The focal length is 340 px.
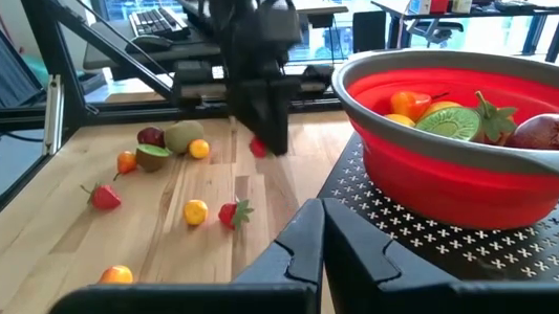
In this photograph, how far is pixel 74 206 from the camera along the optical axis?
1.570 feet

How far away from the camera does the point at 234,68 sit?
1.141 feet

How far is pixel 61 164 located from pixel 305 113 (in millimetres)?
456

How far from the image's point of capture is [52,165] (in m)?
0.571

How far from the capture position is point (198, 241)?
415 millimetres

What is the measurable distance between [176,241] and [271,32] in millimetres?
266

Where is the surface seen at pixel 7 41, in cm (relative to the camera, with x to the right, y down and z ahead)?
(-222.2, -95.0, 283.6)

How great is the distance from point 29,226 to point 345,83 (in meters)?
0.441

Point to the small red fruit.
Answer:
(257, 149)

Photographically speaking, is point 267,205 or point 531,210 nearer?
point 531,210

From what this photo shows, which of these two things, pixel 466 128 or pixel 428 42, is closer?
pixel 466 128

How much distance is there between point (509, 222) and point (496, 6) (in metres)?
2.597

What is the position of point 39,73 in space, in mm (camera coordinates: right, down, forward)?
(-2254, -785, 3248)

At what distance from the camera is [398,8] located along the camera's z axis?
7.754ft

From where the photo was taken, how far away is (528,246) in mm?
209

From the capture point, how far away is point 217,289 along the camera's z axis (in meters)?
0.035

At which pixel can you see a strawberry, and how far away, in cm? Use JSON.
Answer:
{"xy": [233, 212], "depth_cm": 42.4}

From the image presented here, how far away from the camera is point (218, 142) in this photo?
0.625m
